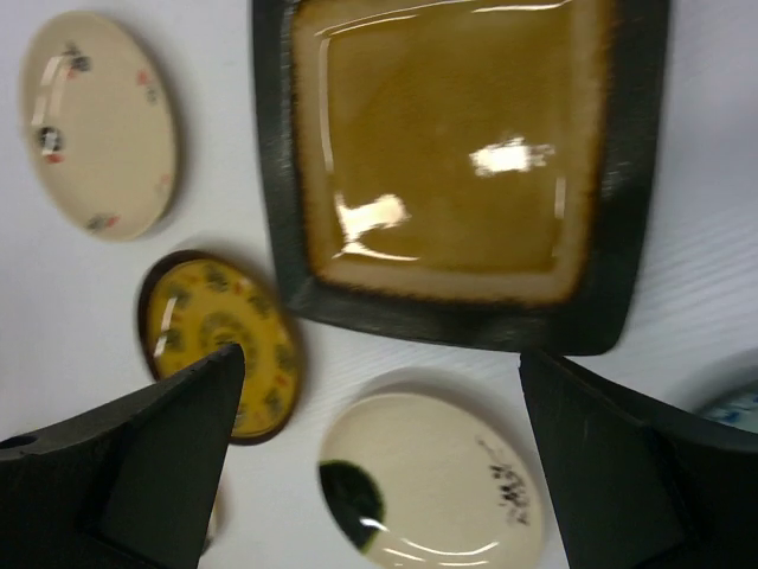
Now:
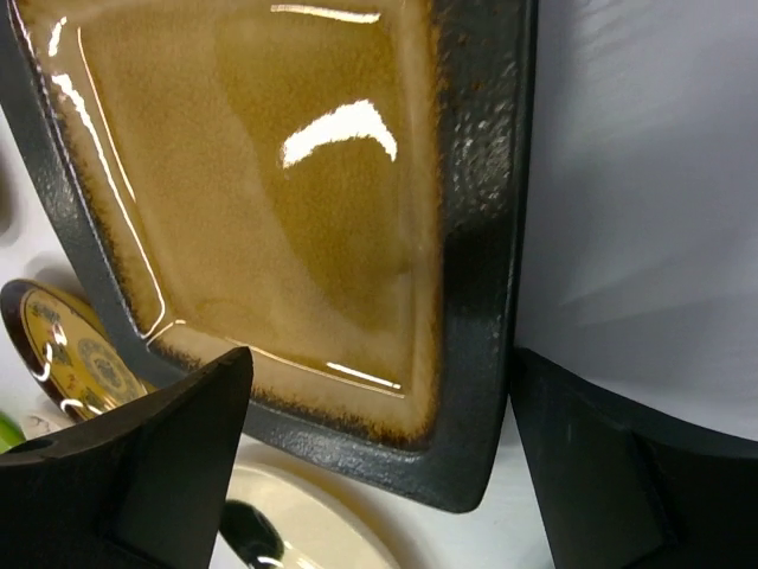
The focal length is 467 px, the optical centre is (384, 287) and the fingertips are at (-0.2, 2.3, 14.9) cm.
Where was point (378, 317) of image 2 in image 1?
[535, 220]
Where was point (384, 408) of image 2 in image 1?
[534, 285]
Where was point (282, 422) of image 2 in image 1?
[443, 317]
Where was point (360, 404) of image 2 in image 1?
[514, 288]
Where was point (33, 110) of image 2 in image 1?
[277, 86]
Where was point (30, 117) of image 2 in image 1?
[272, 91]
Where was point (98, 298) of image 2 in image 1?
[279, 238]
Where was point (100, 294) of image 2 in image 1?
[281, 235]
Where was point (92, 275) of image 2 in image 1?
[281, 217]
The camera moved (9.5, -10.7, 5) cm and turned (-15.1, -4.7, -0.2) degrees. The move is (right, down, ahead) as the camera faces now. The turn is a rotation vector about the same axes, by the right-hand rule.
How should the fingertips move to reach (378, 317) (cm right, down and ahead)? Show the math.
In image 1: (535, 220)
Lens distortion: small
With the camera's turn undone = (535, 220) rotated by (15.1, 4.7, 0.2) degrees = (593, 82)
Shift in y = 82 - 317 = -235 px
Pixels from centre = 82 - 287 = -205 px
Depth = (focal length × move down - pixels from centre × move ahead) / shift = (467 × (-10.7) - (-205) × 5) / (-235) = (-4996.9 - (-1025)) / (-235) = -3971.9 / (-235) = 16.9 cm
Right of the camera = (x - centre x) × depth / focal length = (378 - 384) × 16.9 / 467 = -0.2 cm
Down from the camera = (y - centre y) × depth / focal length = (317 - 287) × 16.9 / 467 = 1.1 cm
Offset = (right, down, depth) - fingertips = (-0.2, 1.1, 16.9) - (-0.2, 2.3, 14.9) = (0.0, -1.2, 2.0) cm
Would the fingertips close on that exact spot? no
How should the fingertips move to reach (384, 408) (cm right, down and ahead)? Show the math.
In image 1: (534, 285)
Lens distortion: small
With the camera's turn undone = (534, 285) rotated by (15.1, 4.7, 0.2) degrees = (585, 157)
Shift in y = 157 - 408 = -251 px
Pixels from centre = 157 - 287 = -130 px
Depth = (focal length × move down - pixels from centre × move ahead) / shift = (467 × (-10.7) - (-130) × 5) / (-251) = (-4996.9 - (-650)) / (-251) = -4346.9 / (-251) = 17.3 cm
Right of the camera = (x - centre x) × depth / focal length = (384 - 384) × 17.3 / 467 = 0.0 cm
Down from the camera = (y - centre y) × depth / focal length = (408 - 287) × 17.3 / 467 = 4.5 cm
Offset = (right, down, depth) - fingertips = (0.0, 4.5, 17.3) - (-0.2, 2.3, 14.9) = (0.2, 2.2, 2.4) cm
Would the fingertips close on that exact spot? no
